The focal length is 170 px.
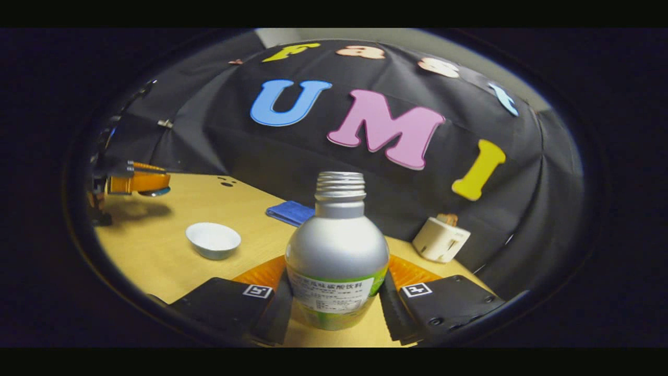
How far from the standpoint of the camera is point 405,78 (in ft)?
1.506

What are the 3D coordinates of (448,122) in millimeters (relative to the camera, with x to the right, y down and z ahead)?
(433, -305, 471)

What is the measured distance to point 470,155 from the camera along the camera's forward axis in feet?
1.566

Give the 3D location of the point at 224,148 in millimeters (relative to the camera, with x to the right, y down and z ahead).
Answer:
(-441, -201, 529)

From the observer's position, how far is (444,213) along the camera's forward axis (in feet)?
1.880

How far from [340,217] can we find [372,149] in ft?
1.707

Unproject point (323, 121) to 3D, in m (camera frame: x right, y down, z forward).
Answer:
(-0.044, -0.293, 0.555)

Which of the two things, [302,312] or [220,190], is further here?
[220,190]

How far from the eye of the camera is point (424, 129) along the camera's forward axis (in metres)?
0.499

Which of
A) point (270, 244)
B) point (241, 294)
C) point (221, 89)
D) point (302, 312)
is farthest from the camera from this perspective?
point (221, 89)

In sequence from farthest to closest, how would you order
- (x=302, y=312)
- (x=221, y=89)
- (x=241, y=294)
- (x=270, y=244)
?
(x=221, y=89), (x=270, y=244), (x=302, y=312), (x=241, y=294)

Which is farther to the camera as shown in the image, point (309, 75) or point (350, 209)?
point (309, 75)

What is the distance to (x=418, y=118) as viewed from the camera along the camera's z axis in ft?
1.613

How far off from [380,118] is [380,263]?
0.571 meters

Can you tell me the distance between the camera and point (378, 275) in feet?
0.273

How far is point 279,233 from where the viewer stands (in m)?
0.382

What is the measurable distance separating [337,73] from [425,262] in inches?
33.48

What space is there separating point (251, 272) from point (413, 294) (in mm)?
100

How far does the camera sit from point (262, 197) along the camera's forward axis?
1.936 feet

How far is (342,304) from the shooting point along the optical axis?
80 millimetres

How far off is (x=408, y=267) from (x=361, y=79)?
0.680m

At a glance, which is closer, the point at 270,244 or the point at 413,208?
the point at 270,244

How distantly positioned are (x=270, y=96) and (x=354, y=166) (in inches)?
18.38
